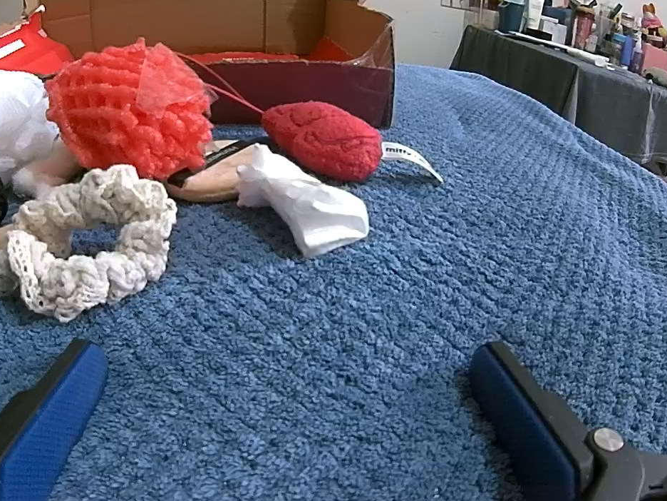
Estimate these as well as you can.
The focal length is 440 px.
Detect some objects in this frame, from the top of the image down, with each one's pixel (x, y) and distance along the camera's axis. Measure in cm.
1. red mesh bath sponge: [138, 105]; 14.1 cm
2. red mesh bath sponge: [326, 139]; 19.2 cm
3. white crumpled tissue: [321, 218]; 14.6 cm

